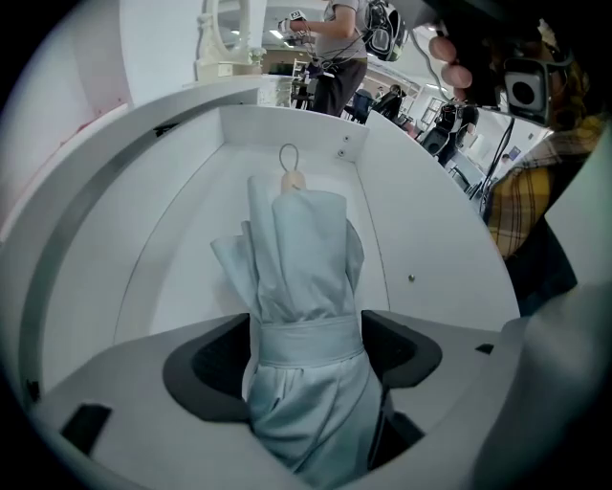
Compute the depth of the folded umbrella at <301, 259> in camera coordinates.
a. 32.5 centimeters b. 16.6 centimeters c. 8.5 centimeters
c
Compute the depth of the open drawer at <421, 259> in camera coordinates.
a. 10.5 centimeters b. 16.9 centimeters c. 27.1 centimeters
a
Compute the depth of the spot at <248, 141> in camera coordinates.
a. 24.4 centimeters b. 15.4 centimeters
a
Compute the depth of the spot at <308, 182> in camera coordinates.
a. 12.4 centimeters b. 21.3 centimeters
b
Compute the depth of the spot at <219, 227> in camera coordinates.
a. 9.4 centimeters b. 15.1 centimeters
b
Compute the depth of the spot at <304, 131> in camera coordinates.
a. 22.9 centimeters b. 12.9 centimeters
a
